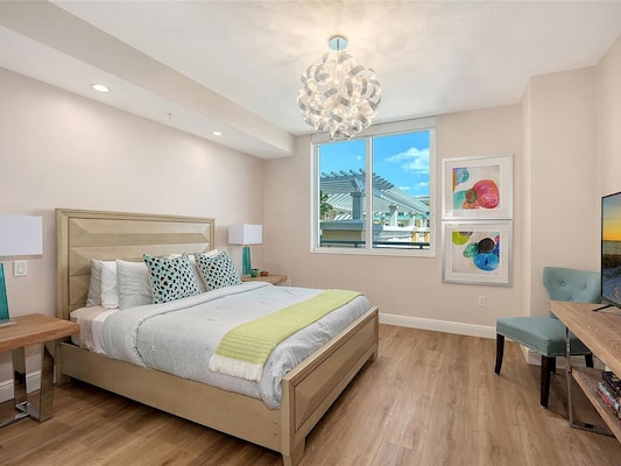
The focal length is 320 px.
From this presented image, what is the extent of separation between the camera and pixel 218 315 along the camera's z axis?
2.36 meters

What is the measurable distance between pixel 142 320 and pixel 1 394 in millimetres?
1229

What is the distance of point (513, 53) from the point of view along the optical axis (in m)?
2.53

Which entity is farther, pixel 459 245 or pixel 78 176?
pixel 459 245

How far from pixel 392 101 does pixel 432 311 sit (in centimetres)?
260

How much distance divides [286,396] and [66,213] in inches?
94.3

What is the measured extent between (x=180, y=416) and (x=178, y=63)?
279 centimetres

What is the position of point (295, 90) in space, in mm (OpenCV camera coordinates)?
(-151, -1477, 3277)

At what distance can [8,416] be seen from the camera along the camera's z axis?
223cm

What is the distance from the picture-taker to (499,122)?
3594mm

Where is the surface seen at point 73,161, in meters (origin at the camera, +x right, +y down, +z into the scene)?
(-2.04, -0.62, 2.79)

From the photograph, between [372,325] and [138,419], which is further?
[372,325]

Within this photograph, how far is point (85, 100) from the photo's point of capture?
288cm

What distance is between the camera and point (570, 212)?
9.27 ft

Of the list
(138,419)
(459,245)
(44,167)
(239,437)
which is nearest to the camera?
(239,437)

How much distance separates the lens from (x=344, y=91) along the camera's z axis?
2.09 m

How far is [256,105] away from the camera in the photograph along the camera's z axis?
368 cm

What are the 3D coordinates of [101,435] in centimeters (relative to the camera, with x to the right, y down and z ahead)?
(-131, 127, 202)

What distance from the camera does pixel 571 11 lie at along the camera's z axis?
2048mm

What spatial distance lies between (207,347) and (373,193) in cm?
324

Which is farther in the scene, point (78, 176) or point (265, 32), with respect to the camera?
point (78, 176)

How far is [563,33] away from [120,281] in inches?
157

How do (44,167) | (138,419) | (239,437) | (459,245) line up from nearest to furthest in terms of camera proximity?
(239,437)
(138,419)
(44,167)
(459,245)
